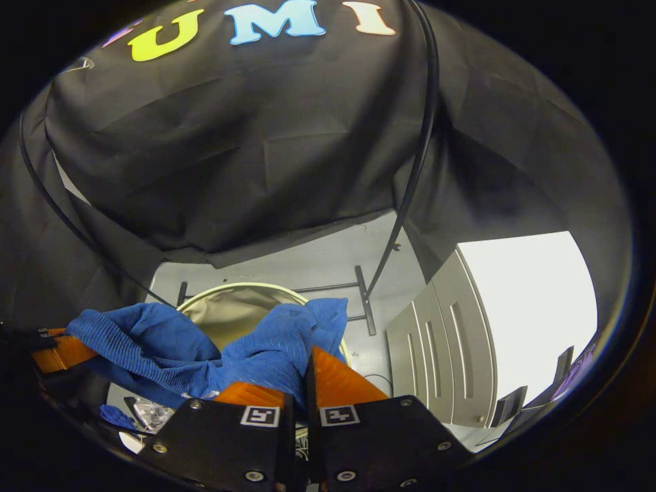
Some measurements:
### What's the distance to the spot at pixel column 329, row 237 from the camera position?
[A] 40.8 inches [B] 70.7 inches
[A] 40.8 inches

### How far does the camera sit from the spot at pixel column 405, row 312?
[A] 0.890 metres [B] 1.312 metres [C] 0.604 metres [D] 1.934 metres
[C] 0.604 metres

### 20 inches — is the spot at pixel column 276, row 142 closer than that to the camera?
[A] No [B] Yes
[A] No

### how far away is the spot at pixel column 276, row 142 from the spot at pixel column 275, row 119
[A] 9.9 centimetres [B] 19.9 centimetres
[A] 9.9 centimetres

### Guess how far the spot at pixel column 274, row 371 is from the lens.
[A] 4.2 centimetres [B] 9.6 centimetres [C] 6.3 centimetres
[B] 9.6 centimetres

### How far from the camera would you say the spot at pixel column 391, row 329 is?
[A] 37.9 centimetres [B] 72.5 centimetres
[B] 72.5 centimetres

